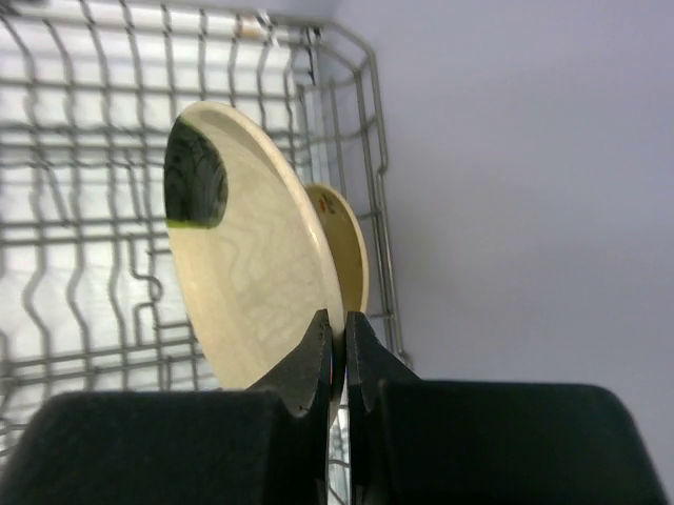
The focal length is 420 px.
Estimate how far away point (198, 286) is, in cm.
23.8
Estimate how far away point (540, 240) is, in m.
0.23
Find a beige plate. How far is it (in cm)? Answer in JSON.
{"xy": [340, 225], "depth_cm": 34.0}
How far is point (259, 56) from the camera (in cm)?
44.1
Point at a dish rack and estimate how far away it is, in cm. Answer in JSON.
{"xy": [99, 78], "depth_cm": 38.3}
